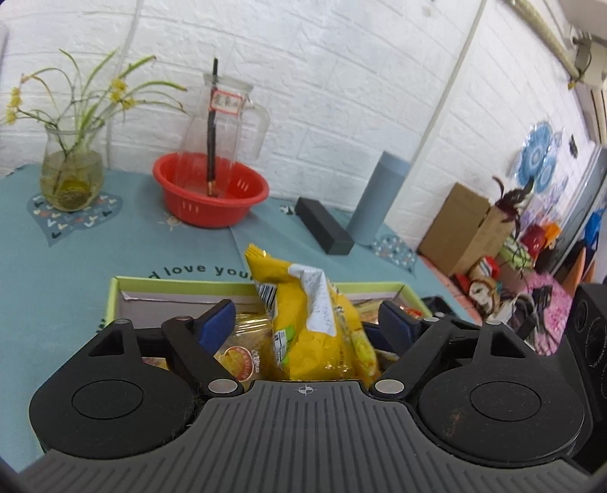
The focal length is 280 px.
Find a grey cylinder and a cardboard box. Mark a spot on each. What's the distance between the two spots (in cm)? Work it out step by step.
Grey cylinder: pixel (390, 171), depth ≈ 48.8 cm
Cardboard box: pixel (469, 230), depth ≈ 72.9 cm
Gap across the image ≈ 33.1 cm
Depth gap = 72.9 − 48.8 = 24.1 cm
Total distance = √(gap across the image² + depth gap²) = √(33.1² + 24.1²) = 40.9 cm
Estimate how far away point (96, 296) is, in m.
0.225
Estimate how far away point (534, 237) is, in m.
1.203
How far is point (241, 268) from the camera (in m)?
0.361
